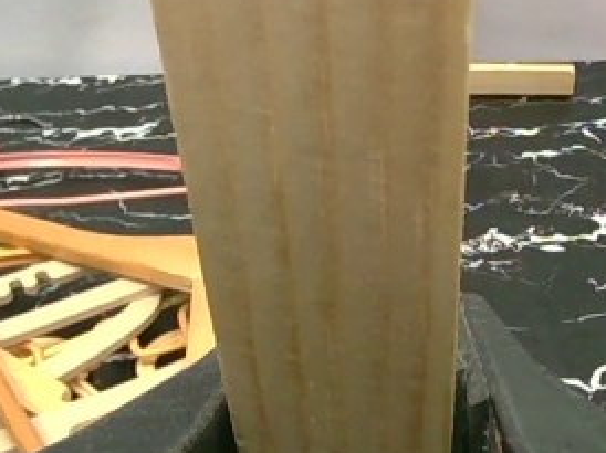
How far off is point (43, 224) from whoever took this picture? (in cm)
54.8 cm

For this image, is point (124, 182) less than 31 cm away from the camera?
No

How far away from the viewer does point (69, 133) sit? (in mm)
722 mm

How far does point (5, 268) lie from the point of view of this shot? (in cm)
55.7 cm

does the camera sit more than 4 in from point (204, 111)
No

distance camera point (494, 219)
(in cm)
59.5 cm

